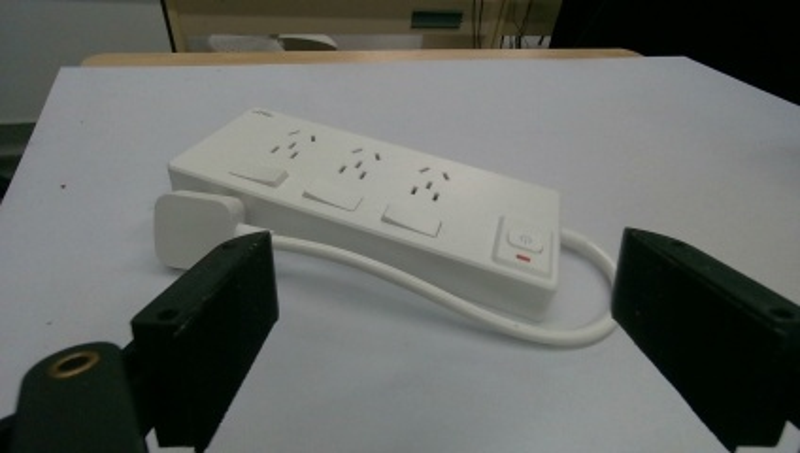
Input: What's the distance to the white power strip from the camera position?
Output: 21.1 cm
